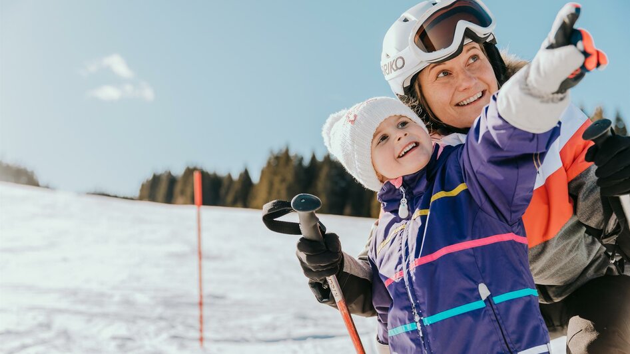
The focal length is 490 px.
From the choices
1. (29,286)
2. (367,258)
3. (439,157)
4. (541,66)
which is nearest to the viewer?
(541,66)

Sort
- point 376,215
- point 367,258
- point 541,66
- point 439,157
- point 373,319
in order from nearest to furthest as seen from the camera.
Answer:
point 541,66, point 439,157, point 367,258, point 373,319, point 376,215

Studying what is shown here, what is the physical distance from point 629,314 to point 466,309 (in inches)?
29.3

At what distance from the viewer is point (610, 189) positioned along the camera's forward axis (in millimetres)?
1604

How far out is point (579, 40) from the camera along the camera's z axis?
1.10m

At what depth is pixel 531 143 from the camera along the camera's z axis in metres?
1.32

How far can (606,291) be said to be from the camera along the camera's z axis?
1892 millimetres

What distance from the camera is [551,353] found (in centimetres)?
156

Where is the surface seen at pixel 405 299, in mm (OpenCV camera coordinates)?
(314, 424, 1705)

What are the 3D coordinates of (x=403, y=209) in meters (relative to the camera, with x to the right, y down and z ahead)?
(0.33, 0.12, 1.81)

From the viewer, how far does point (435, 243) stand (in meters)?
1.63

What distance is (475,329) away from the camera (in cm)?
154

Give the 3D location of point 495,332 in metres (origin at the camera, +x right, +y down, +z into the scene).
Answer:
(0.56, 0.48, 1.52)

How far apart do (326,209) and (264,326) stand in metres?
29.7

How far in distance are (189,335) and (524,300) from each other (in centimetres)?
397

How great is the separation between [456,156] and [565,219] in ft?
1.79

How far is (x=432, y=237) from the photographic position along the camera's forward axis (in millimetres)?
1642

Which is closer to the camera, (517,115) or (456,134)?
(517,115)

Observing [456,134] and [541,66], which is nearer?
[541,66]

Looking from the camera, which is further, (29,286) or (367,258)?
(29,286)

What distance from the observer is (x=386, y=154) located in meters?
1.92

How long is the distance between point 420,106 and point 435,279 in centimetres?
103

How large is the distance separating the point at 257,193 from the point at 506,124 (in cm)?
4001
